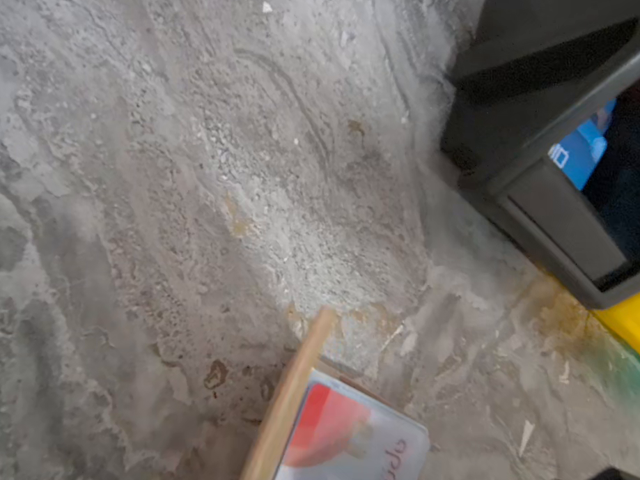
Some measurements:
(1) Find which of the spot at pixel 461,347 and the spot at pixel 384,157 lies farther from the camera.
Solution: The spot at pixel 461,347
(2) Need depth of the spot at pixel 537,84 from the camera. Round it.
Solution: 7 inches
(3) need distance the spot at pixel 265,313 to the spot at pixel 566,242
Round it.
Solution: 5 inches
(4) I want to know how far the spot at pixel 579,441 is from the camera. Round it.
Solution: 12 inches
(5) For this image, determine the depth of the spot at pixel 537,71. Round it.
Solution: 7 inches
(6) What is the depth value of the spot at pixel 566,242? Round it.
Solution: 8 inches
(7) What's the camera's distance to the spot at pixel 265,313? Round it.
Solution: 6 inches
